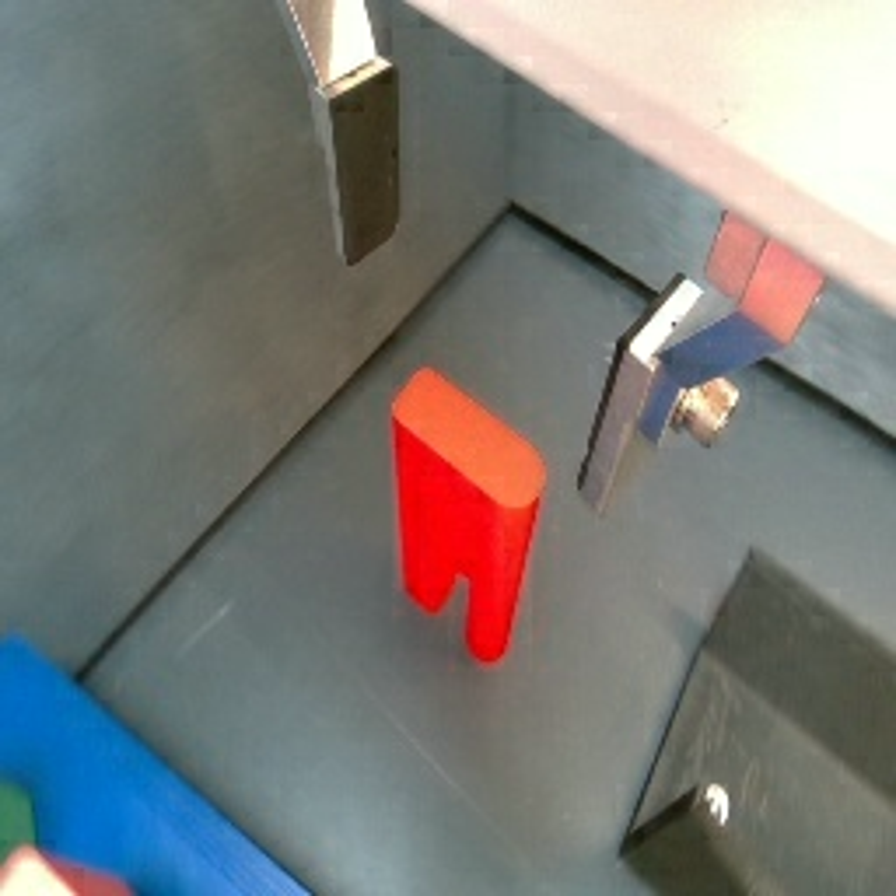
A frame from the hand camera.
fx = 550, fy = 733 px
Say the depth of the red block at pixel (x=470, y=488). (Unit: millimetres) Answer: Looks like 171 mm.
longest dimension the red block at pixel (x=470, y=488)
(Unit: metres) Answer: close to 0.101 m
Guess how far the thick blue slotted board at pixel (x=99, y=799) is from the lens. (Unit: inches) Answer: I'd say 6.8 in.
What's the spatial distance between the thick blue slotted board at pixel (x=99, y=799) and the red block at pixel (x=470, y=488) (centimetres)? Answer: Just about 14.0 cm.
